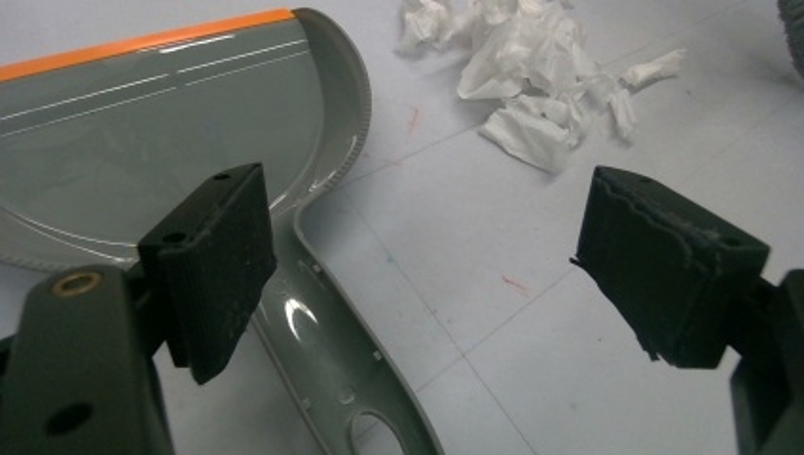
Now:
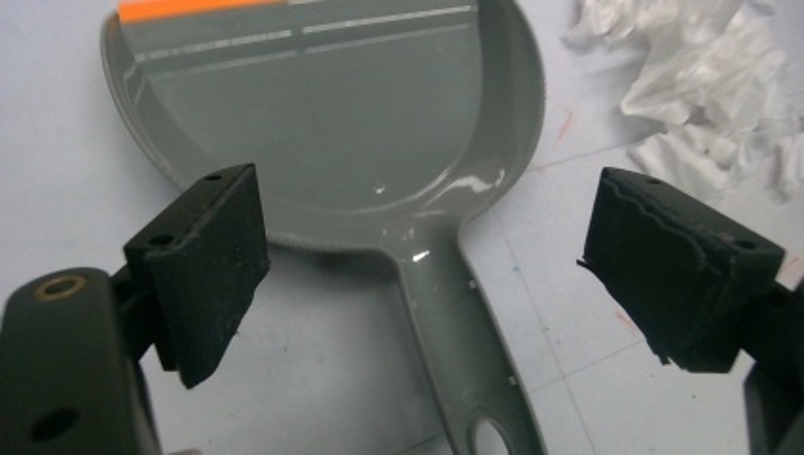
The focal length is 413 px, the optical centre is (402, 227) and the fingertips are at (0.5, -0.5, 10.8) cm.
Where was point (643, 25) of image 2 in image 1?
[462, 27]
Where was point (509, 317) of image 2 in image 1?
[391, 308]
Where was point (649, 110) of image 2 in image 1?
[481, 90]
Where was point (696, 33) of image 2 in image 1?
[495, 16]
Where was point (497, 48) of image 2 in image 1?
[331, 66]
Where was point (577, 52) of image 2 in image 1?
[411, 59]
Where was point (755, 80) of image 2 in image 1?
[557, 44]
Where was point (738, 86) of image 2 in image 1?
[546, 52]
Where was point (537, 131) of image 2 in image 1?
[365, 128]
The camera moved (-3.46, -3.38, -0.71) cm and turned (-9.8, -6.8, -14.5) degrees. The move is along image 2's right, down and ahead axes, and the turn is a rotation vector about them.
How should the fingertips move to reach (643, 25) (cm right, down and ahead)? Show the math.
In image 1: (462, 27)
Lens distortion: small
With the camera's turn undone = (462, 27) rotated by (9.8, 6.8, 14.5) degrees = (587, -45)
Shift in y = -45 - 25 = -70 px
Pixels from centre = -45 - 227 = -272 px
Depth = (focal length * move down - pixels from centre * move ahead) / shift = (413 * (-3.38) - (-272) * (-0.71)) / (-70) = (-1395.94 - 193.12) / (-70) = -1589.06 / (-70) = 22.7 cm
Right of the camera: about 13.4 cm
Down from the camera: about -11.3 cm
Offset = (right, down, depth) - fingertips = (13.4, -11.3, 22.7) - (0.5, -0.5, 10.8) = (12.9, -10.8, 11.9) cm
Between the fingers? no
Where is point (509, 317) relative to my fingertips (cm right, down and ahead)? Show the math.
In image 1: (391, 308)
Lens distortion: small
With the camera's turn undone = (391, 308) rotated by (9.8, 6.8, 14.5) degrees = (429, 238)
Shift in x = 429 - 509 = -80 px
Pixels from centre = 429 - 402 = 27 px
Depth = (focal length * move right - pixels from centre * move ahead) / shift = (413 * (-3.46) - 27 * (-0.71)) / (-80) = (-1428.98 - (-19.17)) / (-80) = -1409.81 / (-80) = 17.6 cm
Right of the camera = (x - centre x) * depth / focal length = (509 - 402) * 17.6 / 413 = 4.6 cm
Down from the camera = (y - centre y) * depth / focal length = (317 - 227) * 17.6 / 413 = 3.8 cm
Offset = (right, down, depth) - fingertips = (4.6, 3.8, 17.6) - (0.5, -0.5, 10.8) = (4.1, 4.3, 6.8) cm
Between the fingers? no
